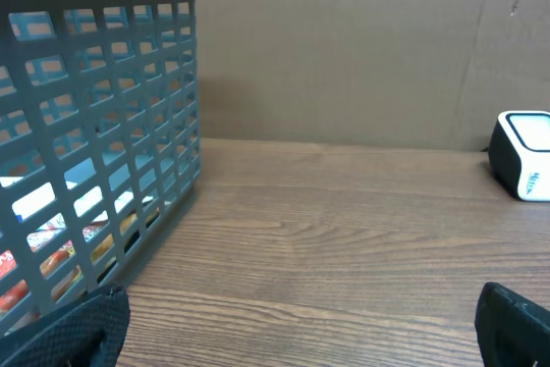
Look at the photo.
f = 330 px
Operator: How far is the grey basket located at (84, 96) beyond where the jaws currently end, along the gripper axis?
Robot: ~13.2 cm
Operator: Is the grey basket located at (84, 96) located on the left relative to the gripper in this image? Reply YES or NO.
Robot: YES
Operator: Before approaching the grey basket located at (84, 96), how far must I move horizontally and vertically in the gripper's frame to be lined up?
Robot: 12.9 cm left and 3.2 cm up
